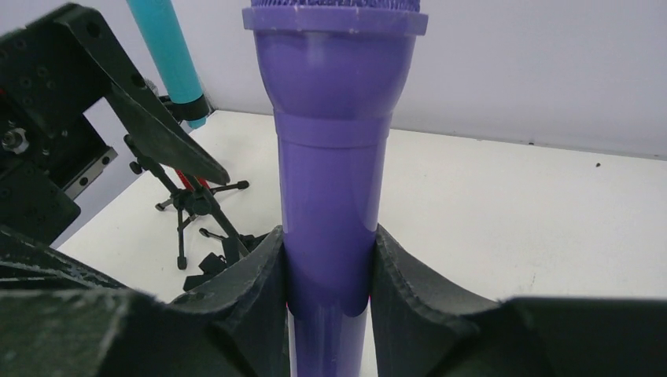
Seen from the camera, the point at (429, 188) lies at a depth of 54.3cm.
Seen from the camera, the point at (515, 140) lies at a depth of 58.8cm.
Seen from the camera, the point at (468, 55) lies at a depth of 52.7cm.
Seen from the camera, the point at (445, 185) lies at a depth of 53.8cm.
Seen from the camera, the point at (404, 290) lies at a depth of 8.1cm.
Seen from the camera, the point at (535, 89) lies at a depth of 51.2cm.
